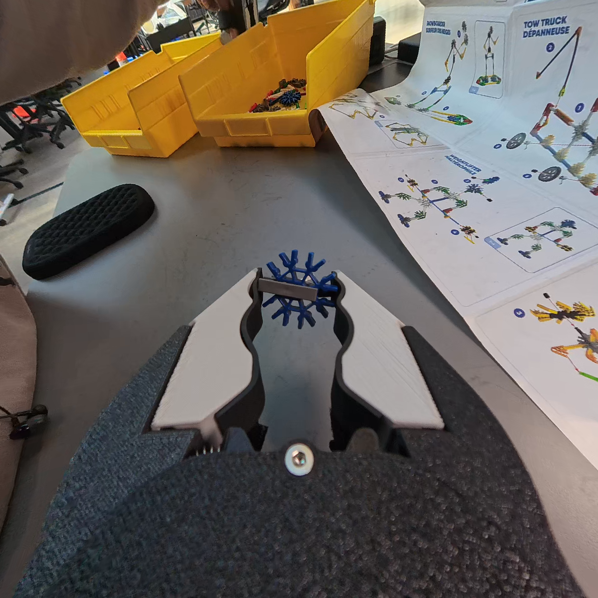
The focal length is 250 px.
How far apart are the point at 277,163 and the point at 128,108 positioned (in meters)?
0.447

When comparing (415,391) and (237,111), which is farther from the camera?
(237,111)

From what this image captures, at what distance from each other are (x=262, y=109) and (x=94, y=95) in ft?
1.117

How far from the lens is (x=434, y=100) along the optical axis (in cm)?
34.7

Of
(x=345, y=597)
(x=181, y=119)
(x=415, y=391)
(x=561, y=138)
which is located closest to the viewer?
(x=345, y=597)

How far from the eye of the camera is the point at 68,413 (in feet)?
0.688

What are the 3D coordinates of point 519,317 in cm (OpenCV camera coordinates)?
(15.2, 1.3, 17.4)

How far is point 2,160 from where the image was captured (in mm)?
3235

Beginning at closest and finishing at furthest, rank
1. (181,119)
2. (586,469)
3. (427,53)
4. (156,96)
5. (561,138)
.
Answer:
(586,469), (561,138), (427,53), (156,96), (181,119)

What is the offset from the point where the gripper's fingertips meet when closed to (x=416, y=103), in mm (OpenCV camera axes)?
(169, -265, 207)

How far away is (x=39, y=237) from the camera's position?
13.95 inches

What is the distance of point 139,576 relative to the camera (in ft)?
0.125

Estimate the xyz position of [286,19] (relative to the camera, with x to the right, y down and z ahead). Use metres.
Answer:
(-0.024, -0.527, 0.472)

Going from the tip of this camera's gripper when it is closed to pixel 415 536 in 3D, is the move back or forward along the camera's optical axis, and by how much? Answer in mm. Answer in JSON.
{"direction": "back", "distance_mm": 111}

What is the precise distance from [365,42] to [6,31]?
1.541ft

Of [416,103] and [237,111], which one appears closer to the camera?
[416,103]

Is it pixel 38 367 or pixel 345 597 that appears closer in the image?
pixel 345 597

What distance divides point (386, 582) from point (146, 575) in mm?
36

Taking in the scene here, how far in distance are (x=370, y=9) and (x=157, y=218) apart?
47.8 cm

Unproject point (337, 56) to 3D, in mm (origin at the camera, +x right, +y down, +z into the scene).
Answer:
(54, -343, 354)

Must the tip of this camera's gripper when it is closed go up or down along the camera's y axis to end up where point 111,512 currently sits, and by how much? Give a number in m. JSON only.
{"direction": "down", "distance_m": 0.055}

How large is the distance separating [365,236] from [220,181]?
0.826 feet

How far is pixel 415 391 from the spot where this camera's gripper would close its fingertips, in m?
0.097

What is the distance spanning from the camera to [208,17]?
375.5cm

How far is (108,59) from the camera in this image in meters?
0.318

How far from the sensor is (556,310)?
0.560ft

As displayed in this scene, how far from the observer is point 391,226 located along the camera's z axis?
249 mm
